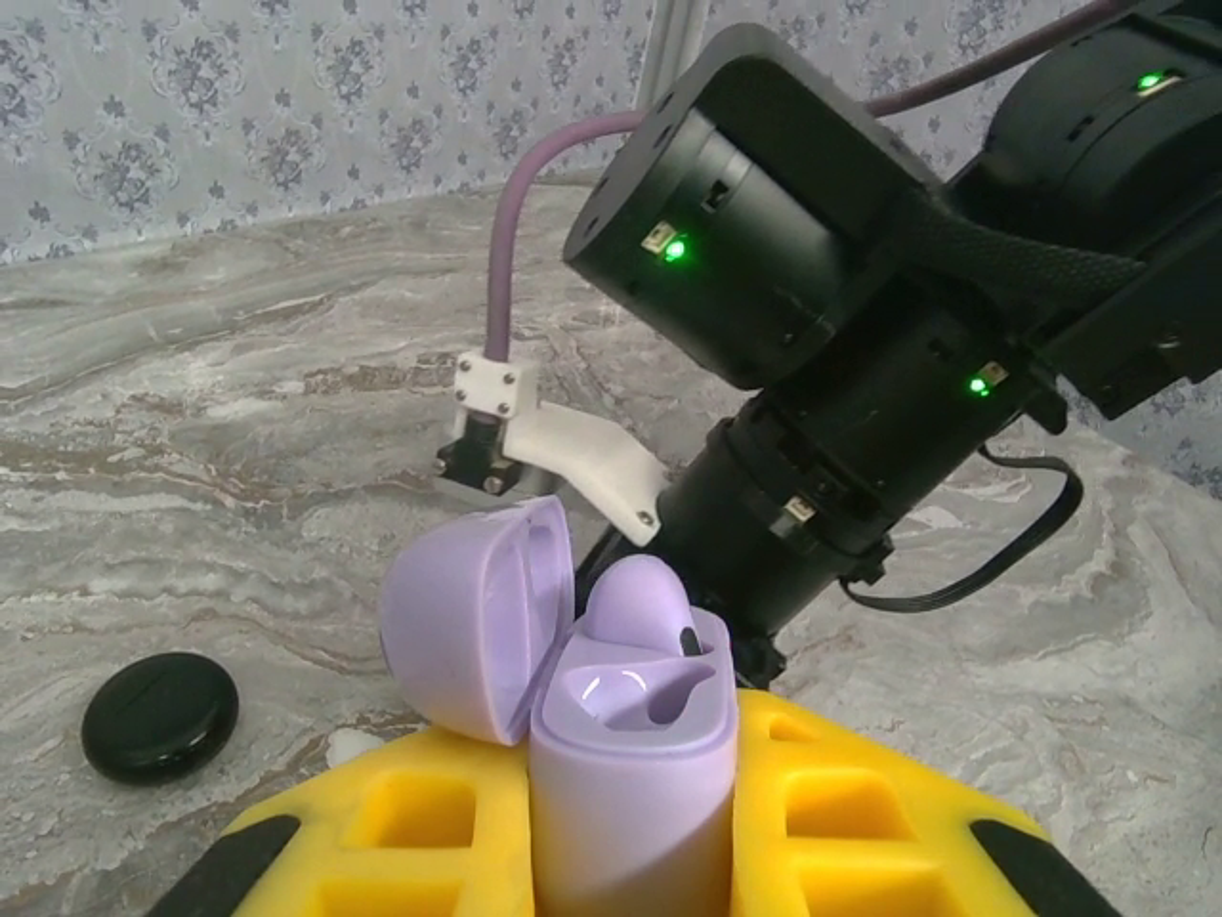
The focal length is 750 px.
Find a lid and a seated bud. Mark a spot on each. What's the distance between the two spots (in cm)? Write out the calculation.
Lid: at (468, 612), depth ≈ 6.3 cm
Seated bud: at (640, 612), depth ≈ 7.7 cm
Difference in the image plane ≈ 1.5 cm
Depth difference = 7.7 - 6.3 = 1.4 cm
Straight-line distance = √(difference in the image plane² + depth difference²) = √(1.5² + 1.4²) = 2.1 cm
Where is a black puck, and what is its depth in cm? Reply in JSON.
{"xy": [161, 715], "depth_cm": 26.3}
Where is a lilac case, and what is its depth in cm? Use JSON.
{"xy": [631, 765], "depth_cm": 6.0}
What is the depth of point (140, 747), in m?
0.254
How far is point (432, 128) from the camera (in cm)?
67.5
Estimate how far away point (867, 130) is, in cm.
15.8
